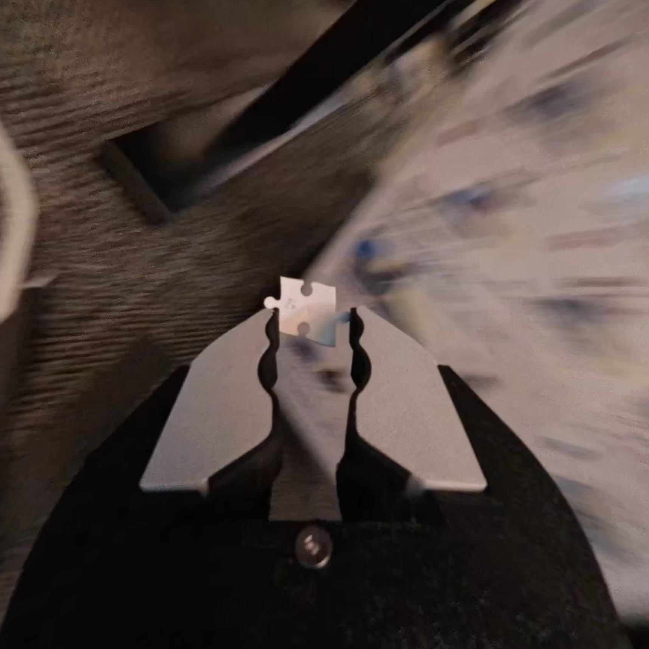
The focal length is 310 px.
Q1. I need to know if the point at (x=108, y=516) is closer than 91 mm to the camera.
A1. yep

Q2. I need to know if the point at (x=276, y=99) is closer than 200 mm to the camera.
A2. nope

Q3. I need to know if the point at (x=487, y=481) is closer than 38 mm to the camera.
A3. nope

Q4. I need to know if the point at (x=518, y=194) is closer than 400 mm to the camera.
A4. yep

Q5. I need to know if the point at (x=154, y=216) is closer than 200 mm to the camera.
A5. nope

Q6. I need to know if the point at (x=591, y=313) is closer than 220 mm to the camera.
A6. yep

